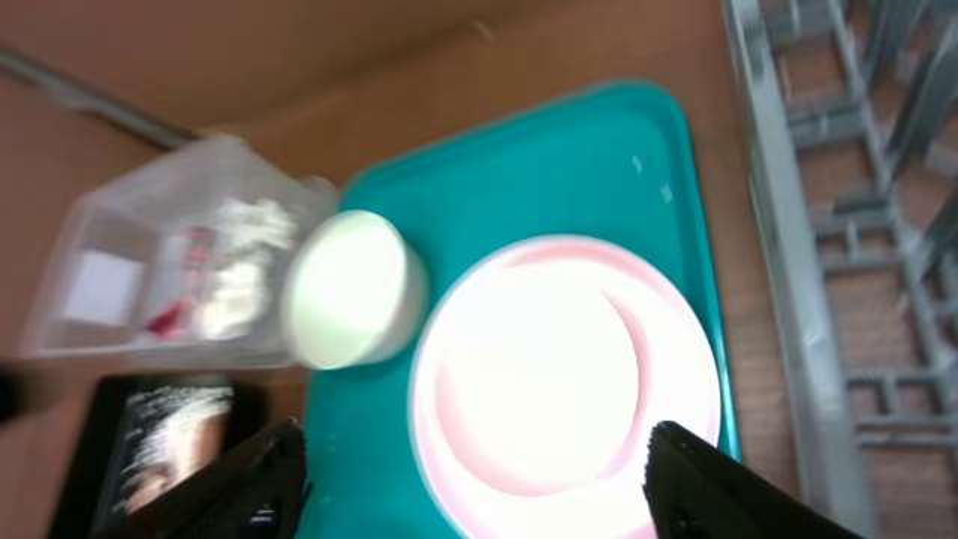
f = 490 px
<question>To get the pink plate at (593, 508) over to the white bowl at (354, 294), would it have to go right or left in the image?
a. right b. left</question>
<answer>b</answer>
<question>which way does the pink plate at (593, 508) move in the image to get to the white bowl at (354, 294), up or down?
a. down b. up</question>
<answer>b</answer>
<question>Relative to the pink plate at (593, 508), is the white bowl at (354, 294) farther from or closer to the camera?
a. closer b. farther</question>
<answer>b</answer>
